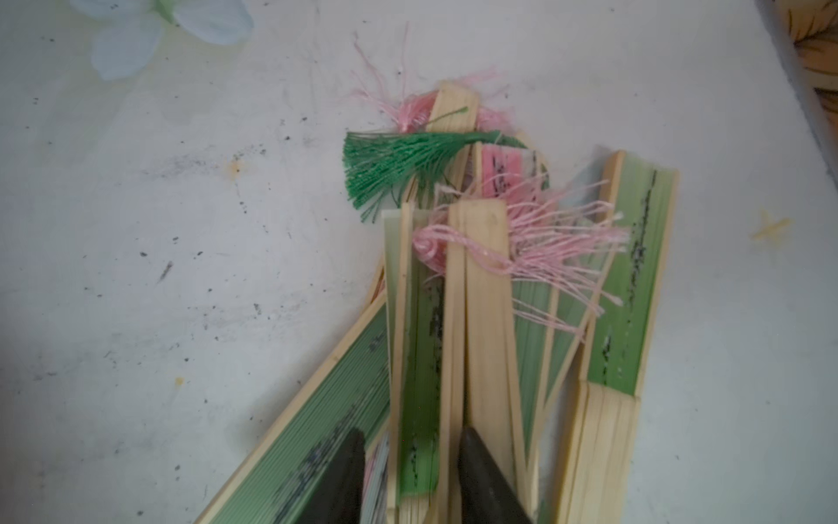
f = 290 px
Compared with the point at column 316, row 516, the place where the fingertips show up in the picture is higher.
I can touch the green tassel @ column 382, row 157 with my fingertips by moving 17 mm left, 69 mm up and 98 mm forward.
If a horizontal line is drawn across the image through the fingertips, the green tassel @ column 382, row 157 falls above it.
